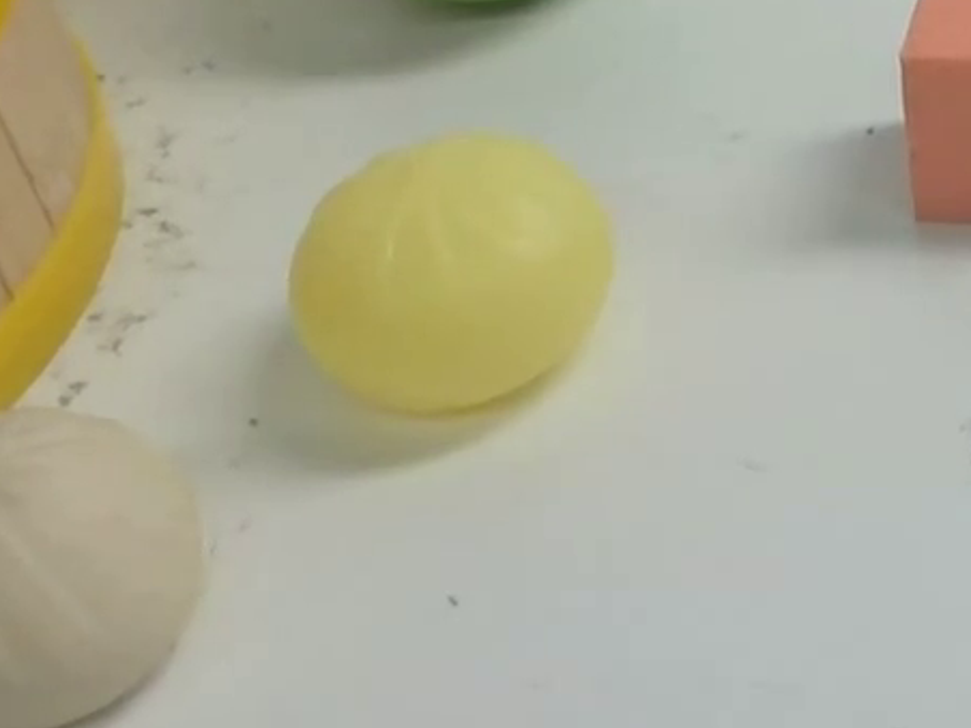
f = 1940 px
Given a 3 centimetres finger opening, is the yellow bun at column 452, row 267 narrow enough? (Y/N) N
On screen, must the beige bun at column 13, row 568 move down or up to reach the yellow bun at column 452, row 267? Up
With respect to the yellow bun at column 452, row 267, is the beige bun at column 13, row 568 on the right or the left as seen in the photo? Left
